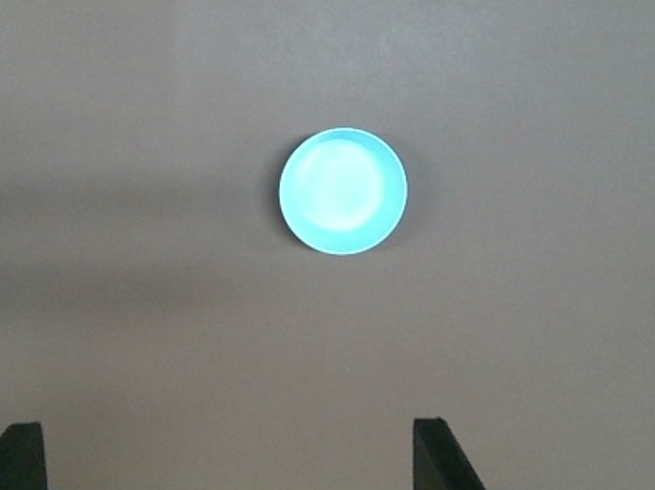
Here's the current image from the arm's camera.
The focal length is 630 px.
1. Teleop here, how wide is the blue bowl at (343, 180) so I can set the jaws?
approximately 12.1 cm
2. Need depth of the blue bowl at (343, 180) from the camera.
approximately 61.4 cm
